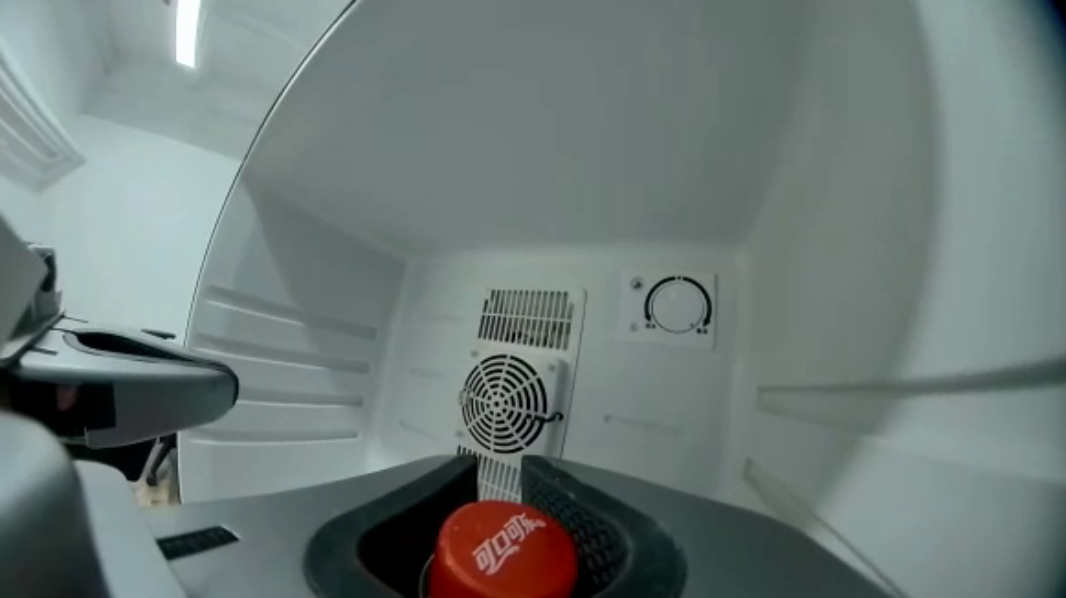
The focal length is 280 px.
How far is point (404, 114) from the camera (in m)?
0.11
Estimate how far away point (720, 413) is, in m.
0.14
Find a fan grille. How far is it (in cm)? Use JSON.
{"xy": [503, 397], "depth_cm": 21.6}
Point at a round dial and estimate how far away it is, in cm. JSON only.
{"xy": [677, 305], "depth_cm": 16.6}
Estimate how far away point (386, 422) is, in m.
0.30
